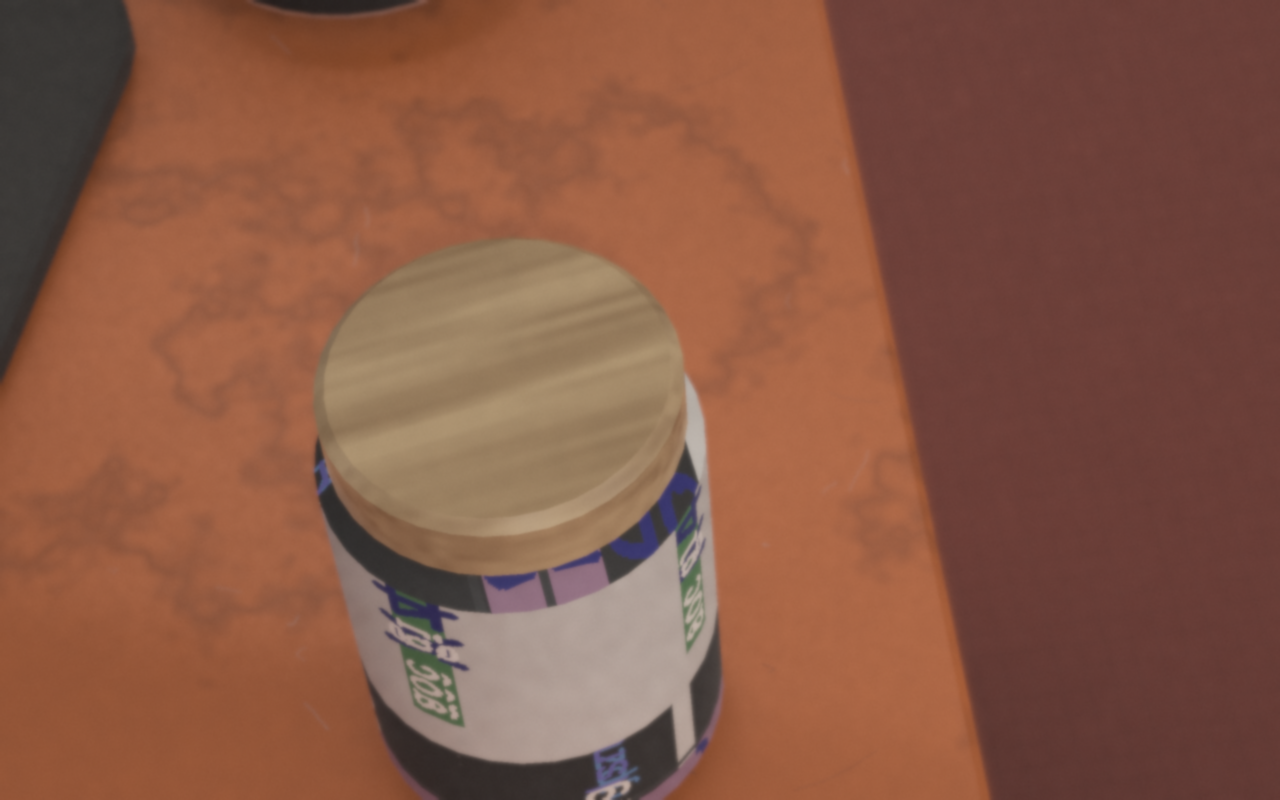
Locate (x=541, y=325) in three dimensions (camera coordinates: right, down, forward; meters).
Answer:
(-0.016, -0.012, 0.467)

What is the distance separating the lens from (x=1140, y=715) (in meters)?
1.252

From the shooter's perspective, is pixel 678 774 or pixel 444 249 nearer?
pixel 444 249

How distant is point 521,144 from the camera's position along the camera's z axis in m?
0.626

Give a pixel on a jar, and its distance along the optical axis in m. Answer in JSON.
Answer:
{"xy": [522, 524], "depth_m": 0.446}

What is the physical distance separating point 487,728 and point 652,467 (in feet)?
0.207

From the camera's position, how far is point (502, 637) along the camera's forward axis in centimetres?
46.5

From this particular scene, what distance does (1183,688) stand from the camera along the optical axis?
4.131 feet

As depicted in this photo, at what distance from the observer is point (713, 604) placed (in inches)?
19.96

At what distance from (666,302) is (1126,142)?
2.900 ft

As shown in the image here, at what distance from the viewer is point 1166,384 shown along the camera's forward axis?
1355 mm

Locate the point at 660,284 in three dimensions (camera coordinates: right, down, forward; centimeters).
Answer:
(0.4, -2.4, 60.1)

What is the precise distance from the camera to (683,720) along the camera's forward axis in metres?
0.511

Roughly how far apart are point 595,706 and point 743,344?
124 millimetres

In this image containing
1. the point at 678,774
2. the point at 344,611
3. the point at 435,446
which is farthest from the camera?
the point at 344,611

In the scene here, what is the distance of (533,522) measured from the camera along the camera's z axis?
446 mm

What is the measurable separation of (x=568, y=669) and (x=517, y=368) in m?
0.051

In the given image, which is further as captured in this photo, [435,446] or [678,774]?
[678,774]
